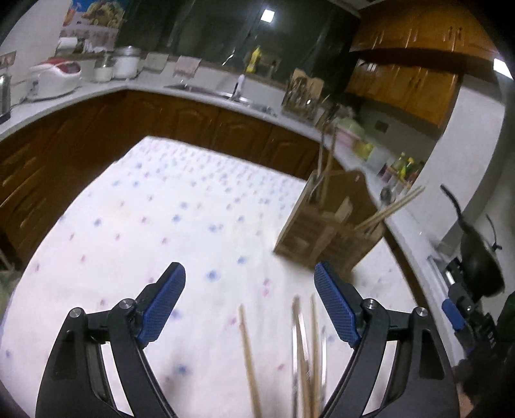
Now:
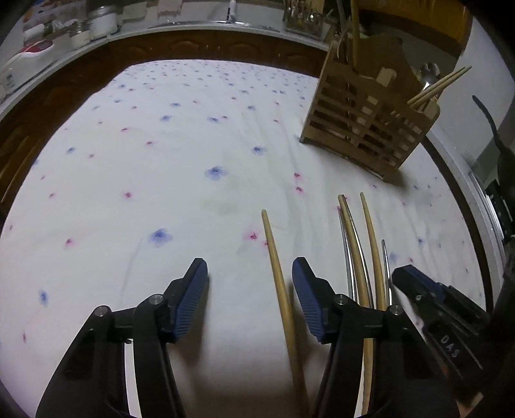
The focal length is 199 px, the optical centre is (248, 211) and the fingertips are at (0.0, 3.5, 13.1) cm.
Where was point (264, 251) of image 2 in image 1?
[238, 333]
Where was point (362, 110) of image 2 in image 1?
[321, 237]
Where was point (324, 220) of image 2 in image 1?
[280, 315]
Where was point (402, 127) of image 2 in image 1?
[351, 247]
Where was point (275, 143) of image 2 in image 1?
[254, 255]
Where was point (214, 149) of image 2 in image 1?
[211, 256]
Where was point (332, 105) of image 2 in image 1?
[299, 232]
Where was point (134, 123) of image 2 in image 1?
[150, 215]
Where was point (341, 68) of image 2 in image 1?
[310, 209]
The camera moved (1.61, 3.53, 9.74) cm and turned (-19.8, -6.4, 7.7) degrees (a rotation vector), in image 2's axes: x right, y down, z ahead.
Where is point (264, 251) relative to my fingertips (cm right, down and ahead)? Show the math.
Match in image 1: (238, 333)
Lens distortion: too large to triangulate
Estimated depth ≈ 15.0 cm
Right of the camera = (x - centre x) * depth / focal length = (264 - 248) * 15.0 / 199 = 1.2 cm
Down from the camera = (y - centre y) * depth / focal length = (251 - 211) * 15.0 / 199 = 3.0 cm
From the fingertips = (right, down, depth) - fingertips = (1.2, 3.0, 15.0) - (0.0, 3.5, 13.1) = (1.2, -0.5, 1.9) cm
Would closing now pinch that exact spot? no
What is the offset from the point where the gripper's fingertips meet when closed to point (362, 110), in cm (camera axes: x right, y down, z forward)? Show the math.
Match in image 1: (321, 237)
Lens distortion: too large to triangulate
Estimated depth ≈ 17.2 cm
Right of the camera ≈ 12.6 cm
Down from the camera ≈ -11.1 cm
From the fingertips = (right, down, depth) - fingertips = (12.6, -11.1, 17.2) - (0.0, 3.5, 13.1) = (12.6, -14.6, 4.1) cm
Would closing now pinch that exact spot? no
